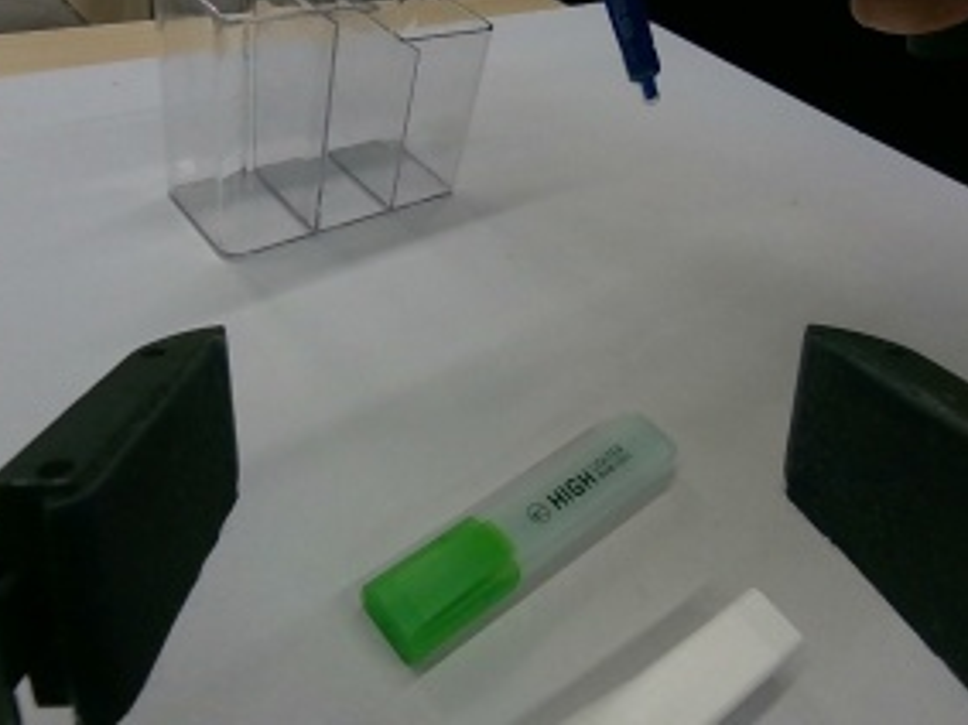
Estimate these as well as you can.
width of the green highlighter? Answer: 3.0 cm
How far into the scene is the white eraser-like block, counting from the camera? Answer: 18.9 cm
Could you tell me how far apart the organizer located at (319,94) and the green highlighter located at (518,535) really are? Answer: 17.5 cm
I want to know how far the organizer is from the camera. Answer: 28.1 cm
